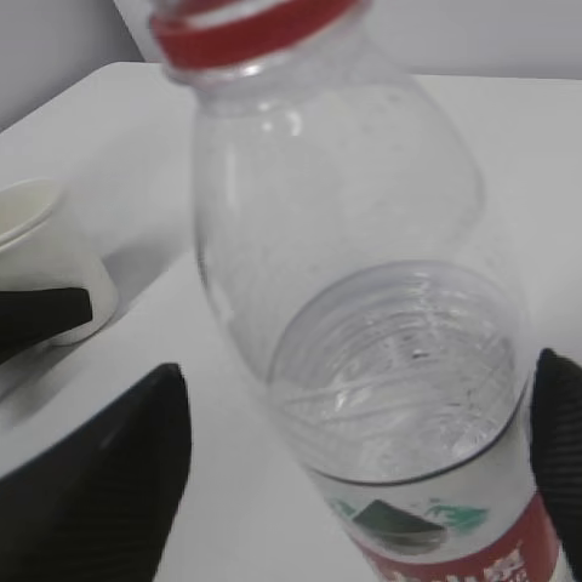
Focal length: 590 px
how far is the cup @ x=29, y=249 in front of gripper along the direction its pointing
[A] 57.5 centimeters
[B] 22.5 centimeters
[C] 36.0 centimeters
[B] 22.5 centimeters
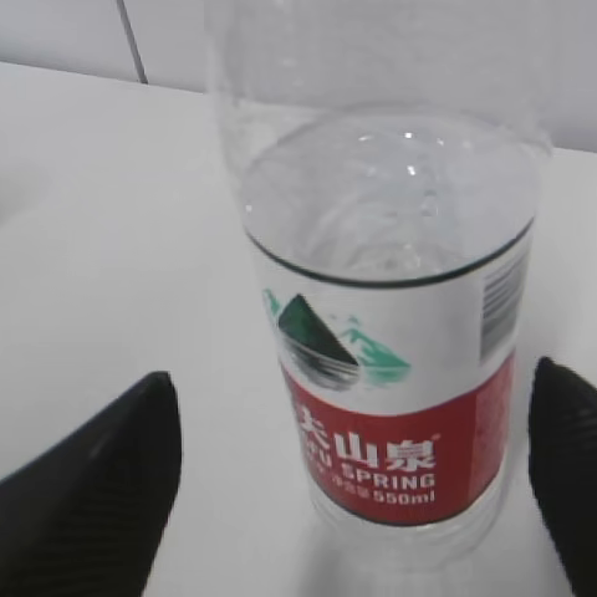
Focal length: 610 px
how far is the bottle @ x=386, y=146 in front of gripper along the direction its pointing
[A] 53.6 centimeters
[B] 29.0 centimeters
[B] 29.0 centimeters
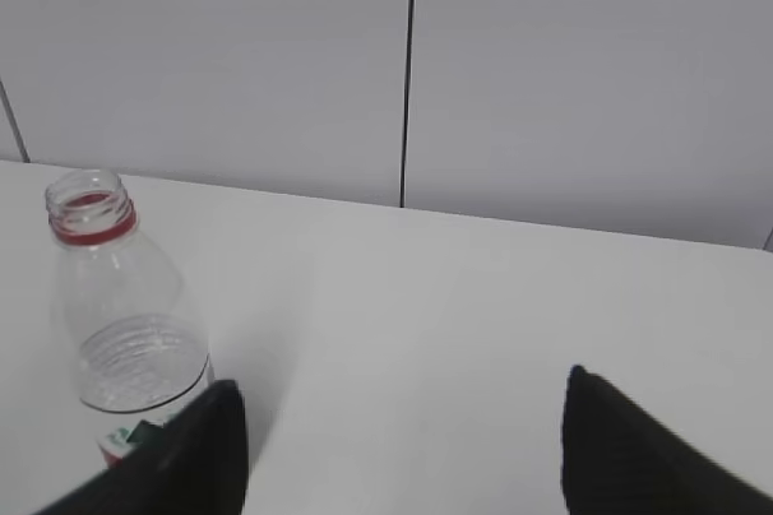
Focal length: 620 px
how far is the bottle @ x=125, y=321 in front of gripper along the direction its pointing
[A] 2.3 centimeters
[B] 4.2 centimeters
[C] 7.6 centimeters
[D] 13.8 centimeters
[D] 13.8 centimeters
